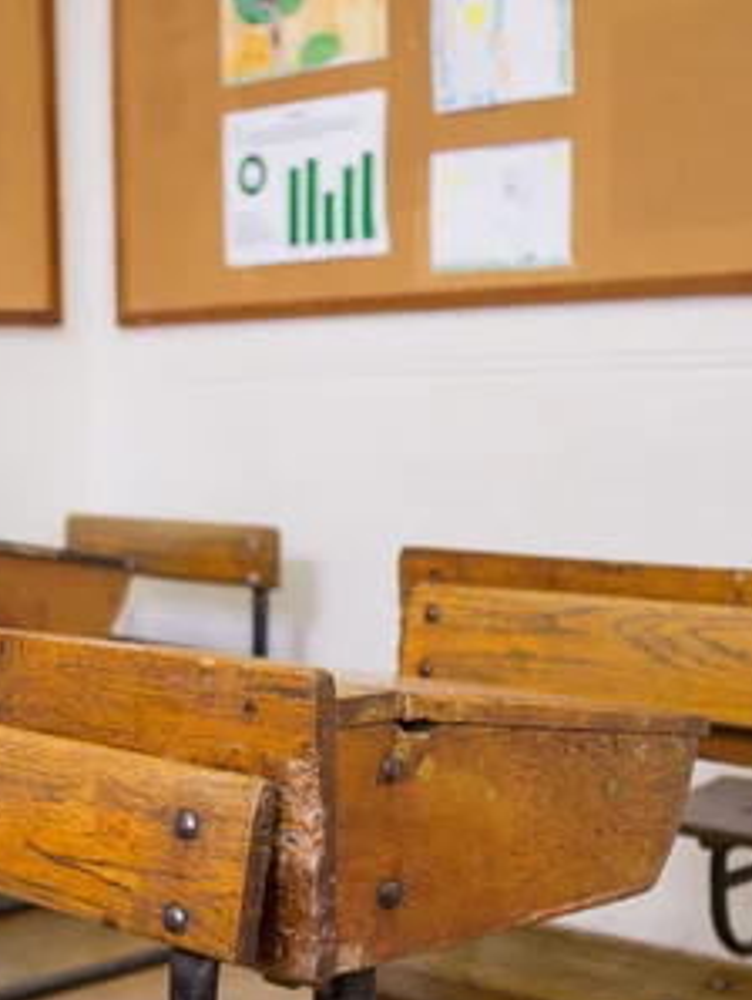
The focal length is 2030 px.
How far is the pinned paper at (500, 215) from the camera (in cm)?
369.9
